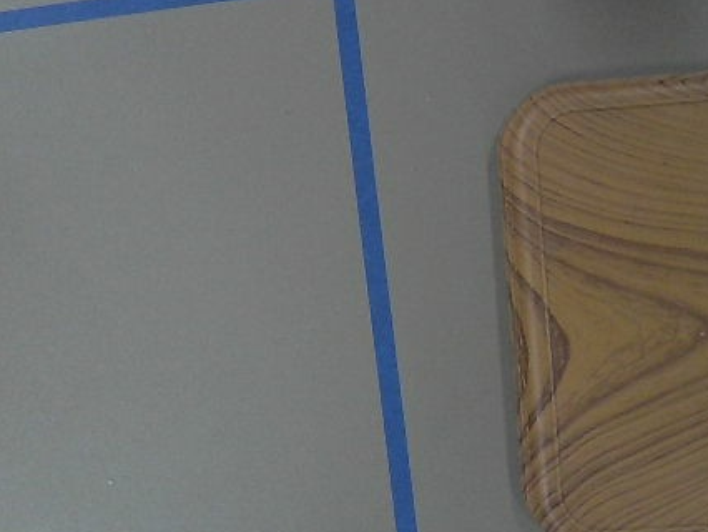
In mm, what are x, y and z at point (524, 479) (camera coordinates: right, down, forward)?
(79, 99, 369)

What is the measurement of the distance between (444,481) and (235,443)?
0.340ft

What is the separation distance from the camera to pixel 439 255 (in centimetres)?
37.2

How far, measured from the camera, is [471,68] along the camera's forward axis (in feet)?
1.193

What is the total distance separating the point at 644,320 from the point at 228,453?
20.6cm

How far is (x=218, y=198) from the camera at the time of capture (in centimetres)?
37.2

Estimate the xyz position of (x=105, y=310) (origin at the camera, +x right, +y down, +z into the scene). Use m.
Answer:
(-0.123, 0.022, 0.378)

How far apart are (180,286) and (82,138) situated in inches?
3.43

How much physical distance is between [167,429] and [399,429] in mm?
115

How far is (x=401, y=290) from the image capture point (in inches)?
14.71

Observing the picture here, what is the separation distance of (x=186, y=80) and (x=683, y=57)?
234 mm

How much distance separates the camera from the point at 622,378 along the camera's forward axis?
35.9cm

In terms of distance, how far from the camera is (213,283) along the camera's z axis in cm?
37.6

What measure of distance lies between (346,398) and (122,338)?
114 mm

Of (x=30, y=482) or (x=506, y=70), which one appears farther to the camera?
(x=30, y=482)

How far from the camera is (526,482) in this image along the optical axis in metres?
0.369

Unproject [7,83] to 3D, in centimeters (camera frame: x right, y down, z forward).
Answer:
(-17.1, -9.0, 36.9)

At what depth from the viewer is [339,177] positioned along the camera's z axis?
37.0 centimetres

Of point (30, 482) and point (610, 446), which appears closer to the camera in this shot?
point (610, 446)

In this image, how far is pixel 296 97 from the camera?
36.7cm
